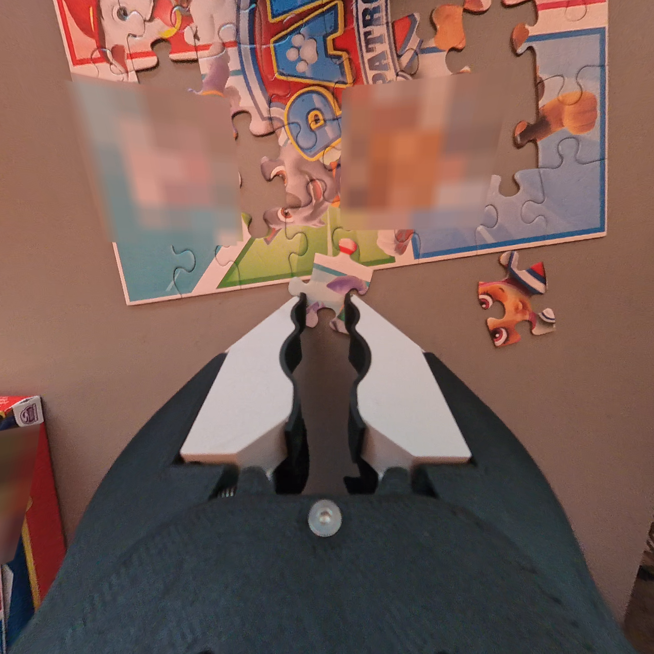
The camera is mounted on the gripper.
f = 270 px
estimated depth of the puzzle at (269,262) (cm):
15.2
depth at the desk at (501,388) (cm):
15.8
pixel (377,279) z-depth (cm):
15.2
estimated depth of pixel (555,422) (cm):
15.9
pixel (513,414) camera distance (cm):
16.0
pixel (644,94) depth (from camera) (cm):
13.5
